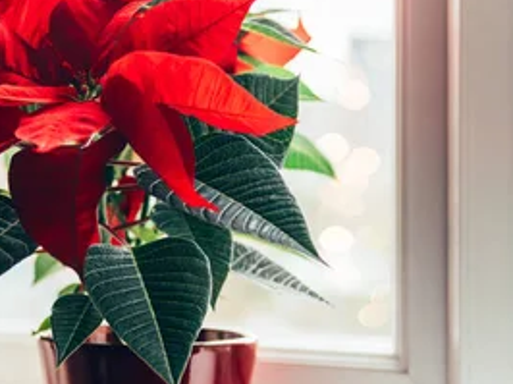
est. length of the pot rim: 15 cm.
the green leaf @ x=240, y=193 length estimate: 12 cm.
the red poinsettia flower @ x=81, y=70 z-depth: 96 cm.
